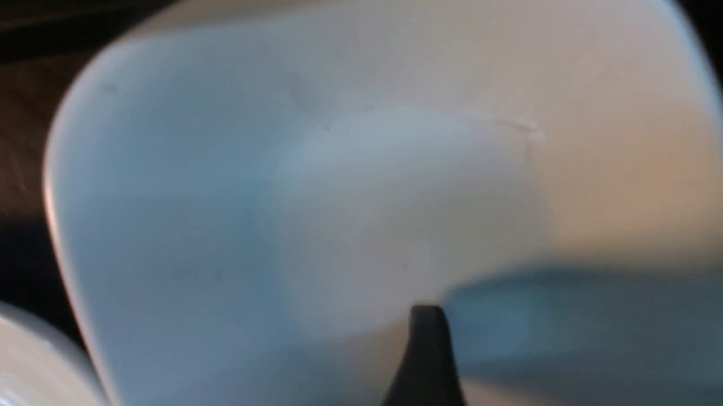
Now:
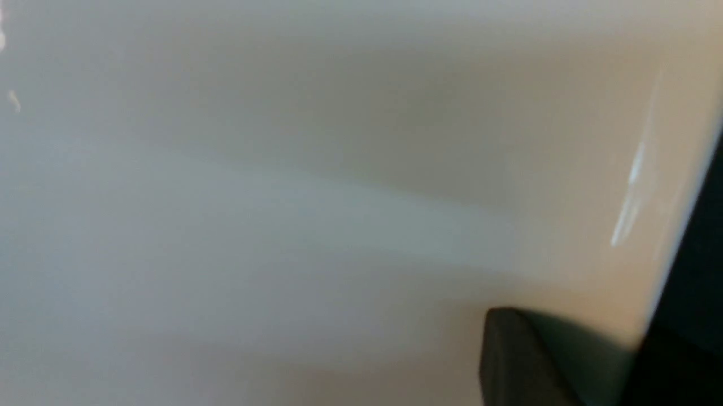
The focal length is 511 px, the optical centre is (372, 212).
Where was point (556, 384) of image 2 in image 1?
on the gripper
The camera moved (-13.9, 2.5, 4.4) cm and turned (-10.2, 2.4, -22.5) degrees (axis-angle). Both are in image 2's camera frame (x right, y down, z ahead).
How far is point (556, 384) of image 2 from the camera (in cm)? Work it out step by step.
In image 1: it moves with the camera, so can't triangulate
Estimated depth ≈ 8.2 cm
